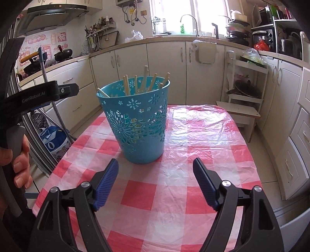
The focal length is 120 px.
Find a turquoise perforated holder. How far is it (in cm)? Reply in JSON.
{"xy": [135, 120], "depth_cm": 18.1}
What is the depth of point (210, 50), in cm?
72.7
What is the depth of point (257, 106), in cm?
77.6
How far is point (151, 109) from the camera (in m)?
0.18
